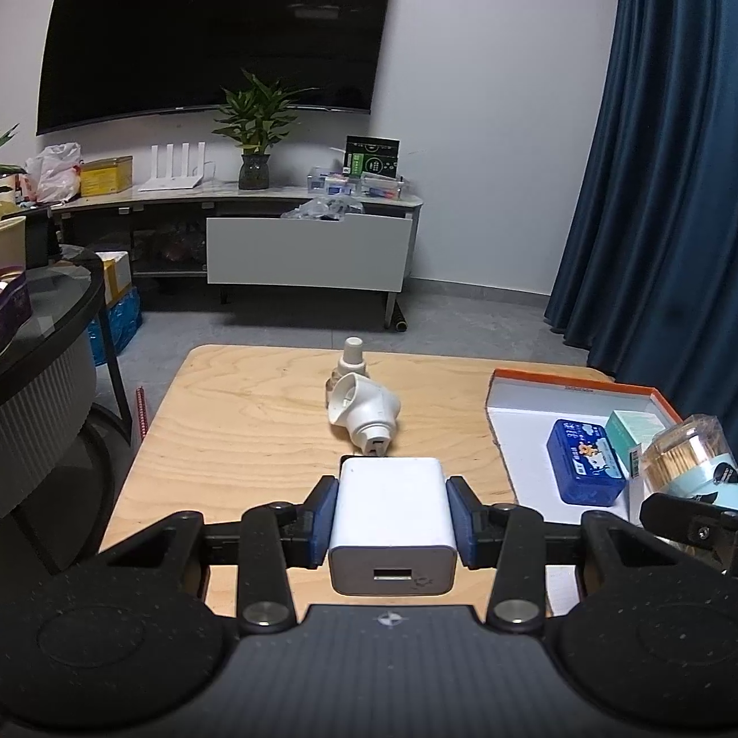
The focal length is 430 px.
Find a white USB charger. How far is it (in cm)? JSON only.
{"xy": [391, 516], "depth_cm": 12.0}
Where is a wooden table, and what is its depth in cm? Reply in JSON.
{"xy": [235, 433], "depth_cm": 38.2}
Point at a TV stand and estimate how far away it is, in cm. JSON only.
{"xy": [303, 257], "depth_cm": 118.1}
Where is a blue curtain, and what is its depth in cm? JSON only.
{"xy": [725, 228], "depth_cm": 88.9}
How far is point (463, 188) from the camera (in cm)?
157.0
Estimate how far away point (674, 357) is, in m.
1.148
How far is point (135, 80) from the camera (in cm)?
103.3
